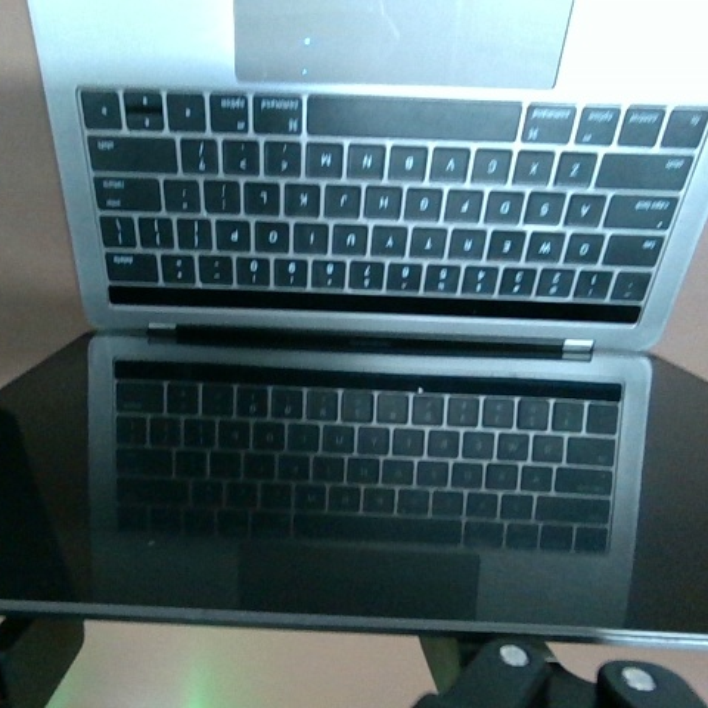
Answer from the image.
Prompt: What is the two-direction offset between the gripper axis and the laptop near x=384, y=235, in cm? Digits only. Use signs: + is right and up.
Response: (5.5, 11.2)

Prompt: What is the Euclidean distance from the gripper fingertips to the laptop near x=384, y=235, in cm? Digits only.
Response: 17.3

